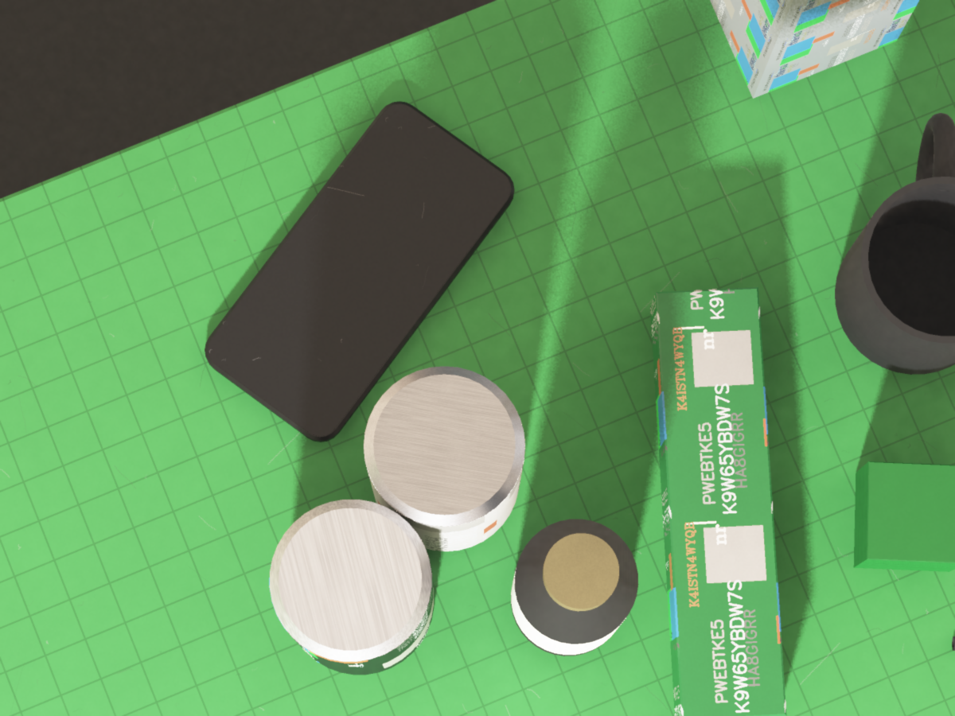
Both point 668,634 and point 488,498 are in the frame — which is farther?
point 668,634

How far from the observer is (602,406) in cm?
131.1

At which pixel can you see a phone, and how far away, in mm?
[359, 271], 1311 mm

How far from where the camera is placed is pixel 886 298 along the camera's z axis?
1315 millimetres

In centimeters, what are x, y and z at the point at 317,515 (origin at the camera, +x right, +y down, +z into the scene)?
(-6.5, 6.4, 118.0)

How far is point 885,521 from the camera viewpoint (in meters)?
1.260

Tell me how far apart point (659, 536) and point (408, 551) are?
0.165 m

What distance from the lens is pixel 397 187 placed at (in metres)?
1.317

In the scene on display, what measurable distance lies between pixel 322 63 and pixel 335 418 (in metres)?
1.028

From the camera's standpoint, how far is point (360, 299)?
4.296 ft

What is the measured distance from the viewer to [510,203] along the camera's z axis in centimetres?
132.2

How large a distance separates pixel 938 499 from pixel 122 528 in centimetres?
36.2

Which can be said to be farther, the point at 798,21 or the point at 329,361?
the point at 329,361

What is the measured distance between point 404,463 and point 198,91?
3.776 ft

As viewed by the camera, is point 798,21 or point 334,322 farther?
point 334,322

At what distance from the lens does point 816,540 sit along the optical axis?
4.271ft

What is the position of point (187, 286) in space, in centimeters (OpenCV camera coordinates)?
(-13.2, -3.3, 131.8)

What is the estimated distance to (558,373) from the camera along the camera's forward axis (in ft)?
4.307
